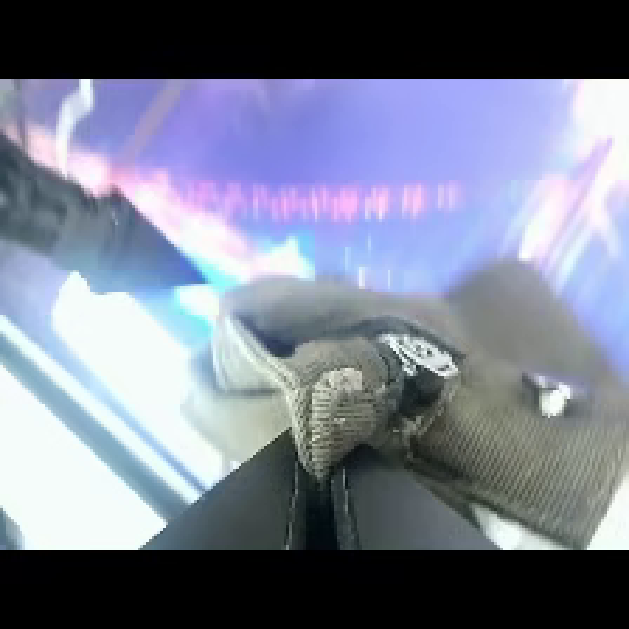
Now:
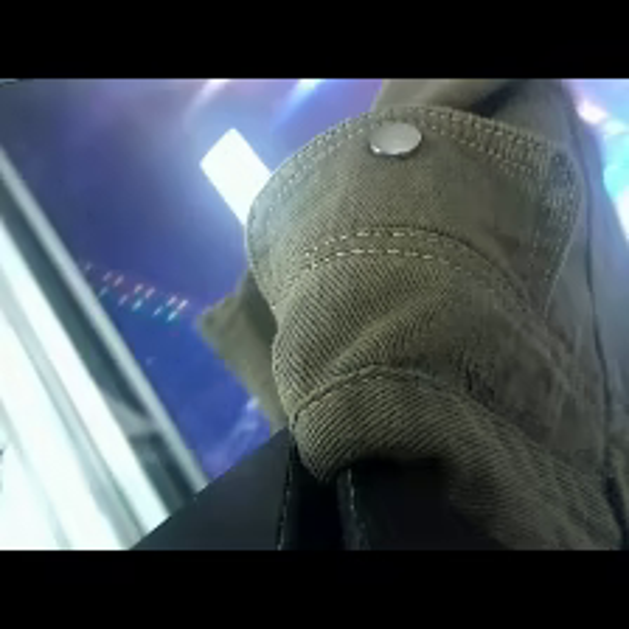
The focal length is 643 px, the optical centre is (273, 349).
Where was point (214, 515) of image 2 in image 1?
on the gripper
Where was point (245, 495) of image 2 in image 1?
on the gripper
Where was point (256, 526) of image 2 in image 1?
on the gripper
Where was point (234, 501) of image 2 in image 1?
on the gripper
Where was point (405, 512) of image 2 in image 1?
on the gripper
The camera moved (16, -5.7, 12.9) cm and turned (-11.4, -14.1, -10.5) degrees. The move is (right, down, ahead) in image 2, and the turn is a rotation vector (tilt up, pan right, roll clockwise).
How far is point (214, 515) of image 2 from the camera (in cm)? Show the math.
Same point in image 1: it moves with the camera, so can't triangulate
Depth ≈ 11.0 cm
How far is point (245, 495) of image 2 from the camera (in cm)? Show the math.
Same point in image 1: it moves with the camera, so can't triangulate
Depth ≈ 11.8 cm
